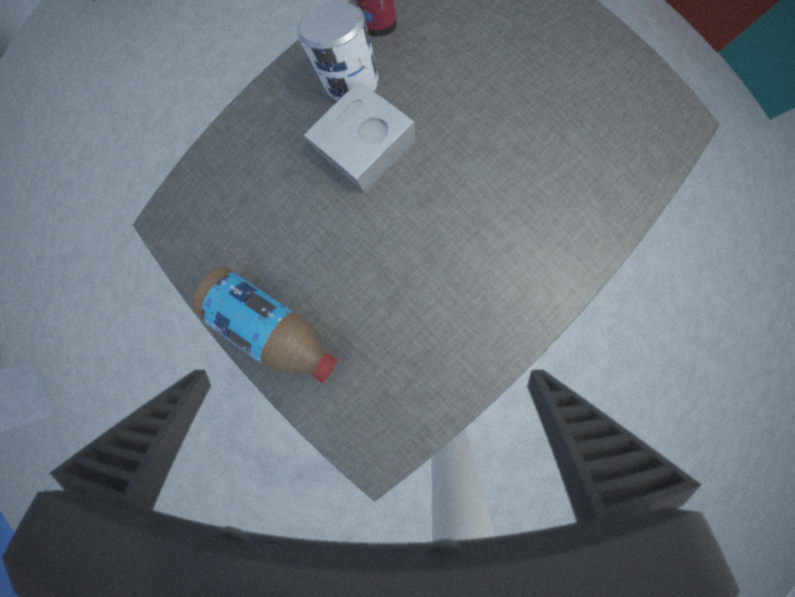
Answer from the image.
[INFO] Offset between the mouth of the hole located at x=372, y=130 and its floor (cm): 0.8 cm
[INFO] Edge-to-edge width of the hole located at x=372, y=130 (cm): 3.1 cm
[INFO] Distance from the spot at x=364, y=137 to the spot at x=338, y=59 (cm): 8.7 cm
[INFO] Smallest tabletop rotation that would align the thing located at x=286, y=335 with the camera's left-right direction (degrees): 30°
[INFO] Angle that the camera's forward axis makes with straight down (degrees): 5°
